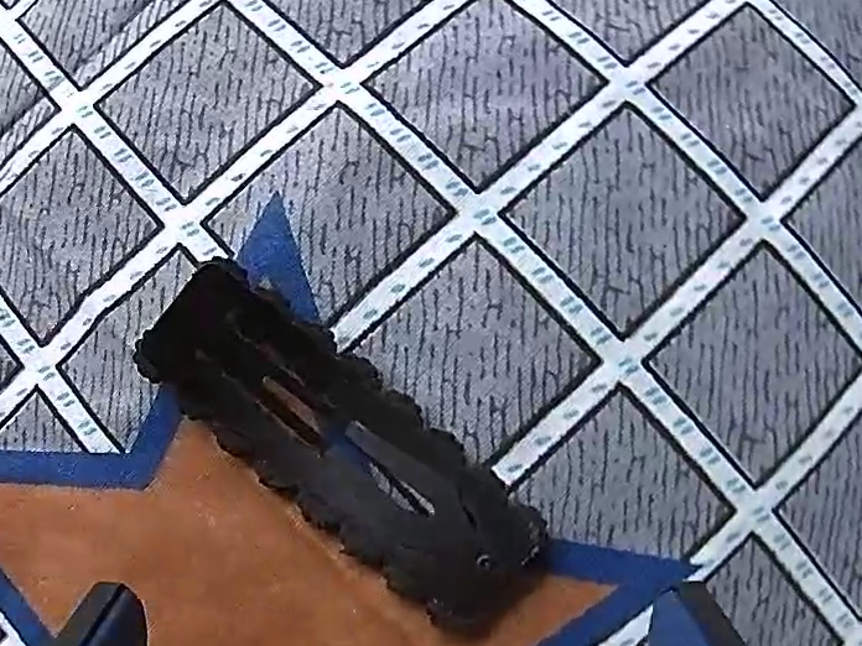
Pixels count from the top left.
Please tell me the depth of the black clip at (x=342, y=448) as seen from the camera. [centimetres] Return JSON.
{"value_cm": 13.9}
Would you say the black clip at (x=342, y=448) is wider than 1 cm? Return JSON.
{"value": true}
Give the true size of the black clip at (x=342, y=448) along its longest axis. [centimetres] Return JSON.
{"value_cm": 8.5}
